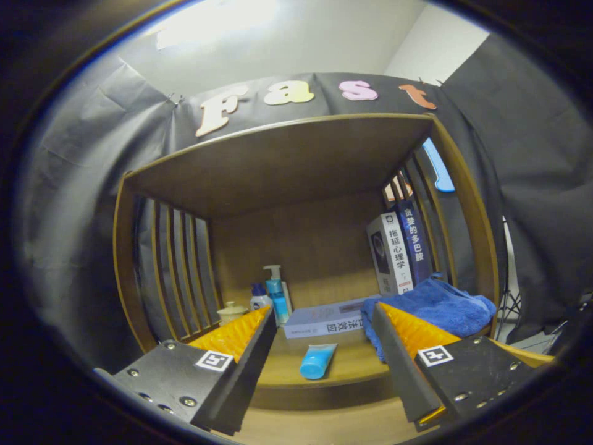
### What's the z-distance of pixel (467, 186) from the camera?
8.5in

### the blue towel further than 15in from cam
no

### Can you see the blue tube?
yes

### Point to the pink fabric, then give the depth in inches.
I can't spot any pink fabric.

